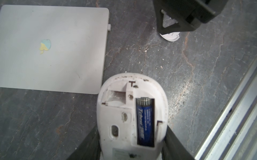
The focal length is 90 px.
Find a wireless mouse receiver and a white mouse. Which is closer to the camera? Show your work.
Wireless mouse receiver: at (109, 27), depth: about 23.2 cm
White mouse: at (132, 110), depth: about 6.8 cm
Depths: 6.8 < 23.2
Answer: white mouse
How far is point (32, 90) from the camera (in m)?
0.222
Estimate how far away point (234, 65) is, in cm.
21.2
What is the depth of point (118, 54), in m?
0.228
